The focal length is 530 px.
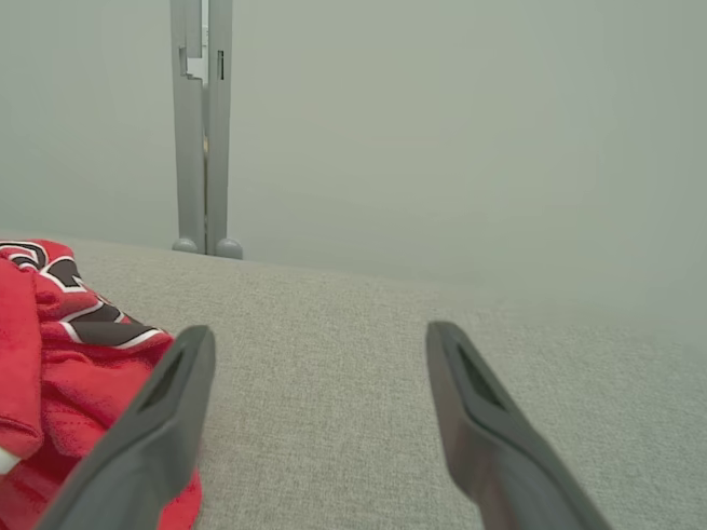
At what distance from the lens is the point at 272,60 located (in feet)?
2.260

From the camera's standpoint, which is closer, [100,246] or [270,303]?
[270,303]

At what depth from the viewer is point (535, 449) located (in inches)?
2.99

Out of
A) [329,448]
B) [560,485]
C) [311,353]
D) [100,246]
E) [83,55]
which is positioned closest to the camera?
[560,485]

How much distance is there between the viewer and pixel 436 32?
2.214 ft

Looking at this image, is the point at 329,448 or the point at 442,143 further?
the point at 442,143

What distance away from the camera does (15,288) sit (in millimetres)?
202

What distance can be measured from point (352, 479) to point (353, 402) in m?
0.056

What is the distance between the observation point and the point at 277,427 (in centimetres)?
27.4

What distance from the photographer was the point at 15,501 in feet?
0.613

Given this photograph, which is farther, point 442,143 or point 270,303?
point 442,143

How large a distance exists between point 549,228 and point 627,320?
12.54 inches

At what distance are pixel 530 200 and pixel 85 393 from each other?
0.682 metres

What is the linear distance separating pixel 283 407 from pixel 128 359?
0.318 ft

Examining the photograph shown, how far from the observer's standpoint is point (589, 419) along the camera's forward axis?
32.9 centimetres

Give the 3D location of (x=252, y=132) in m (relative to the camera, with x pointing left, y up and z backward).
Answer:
(0.140, 0.181, -0.729)

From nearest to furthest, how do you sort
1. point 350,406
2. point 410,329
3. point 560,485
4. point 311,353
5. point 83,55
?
1. point 560,485
2. point 350,406
3. point 311,353
4. point 410,329
5. point 83,55

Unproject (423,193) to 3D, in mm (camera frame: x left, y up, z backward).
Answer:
(-96, 98, -762)

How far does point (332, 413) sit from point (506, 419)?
8.70 inches

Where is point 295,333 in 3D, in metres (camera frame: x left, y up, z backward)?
(0.040, -0.047, -0.360)

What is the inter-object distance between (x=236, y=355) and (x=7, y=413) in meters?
0.165

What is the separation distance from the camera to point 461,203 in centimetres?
76.8

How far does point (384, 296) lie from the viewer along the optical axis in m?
0.440
